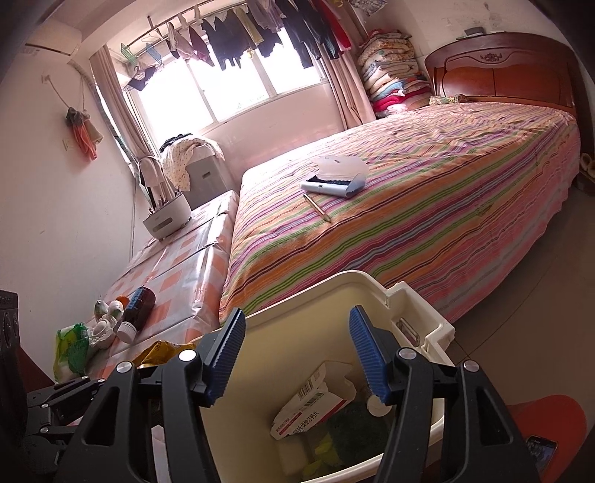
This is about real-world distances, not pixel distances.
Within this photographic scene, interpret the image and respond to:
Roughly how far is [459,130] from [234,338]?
80.2cm

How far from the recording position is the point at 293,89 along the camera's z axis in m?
2.28

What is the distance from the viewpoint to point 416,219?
32.6 cm

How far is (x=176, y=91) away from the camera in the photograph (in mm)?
1958

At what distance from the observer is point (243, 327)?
0.11 m

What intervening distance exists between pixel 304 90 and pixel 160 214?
245.9cm

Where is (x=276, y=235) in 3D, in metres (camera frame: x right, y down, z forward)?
(-0.033, -0.027, 0.361)

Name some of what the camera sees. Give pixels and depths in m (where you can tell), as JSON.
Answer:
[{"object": "barcode", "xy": [316, 401], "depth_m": 0.251}, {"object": "green bag", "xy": [72, 349]}, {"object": "bin", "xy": [372, 282], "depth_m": 0.193}]

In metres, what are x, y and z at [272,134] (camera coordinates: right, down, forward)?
(-0.295, -1.419, 2.463)

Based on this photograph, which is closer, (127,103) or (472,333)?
(472,333)

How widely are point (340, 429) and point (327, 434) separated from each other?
2.9 cm

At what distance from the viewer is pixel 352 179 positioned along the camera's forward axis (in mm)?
373

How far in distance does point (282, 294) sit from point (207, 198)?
2.04m

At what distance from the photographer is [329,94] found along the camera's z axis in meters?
2.33

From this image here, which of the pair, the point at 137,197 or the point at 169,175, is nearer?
the point at 137,197

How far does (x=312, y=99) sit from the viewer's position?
7.701ft

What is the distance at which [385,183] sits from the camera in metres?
0.36

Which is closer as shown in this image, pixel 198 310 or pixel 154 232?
pixel 198 310
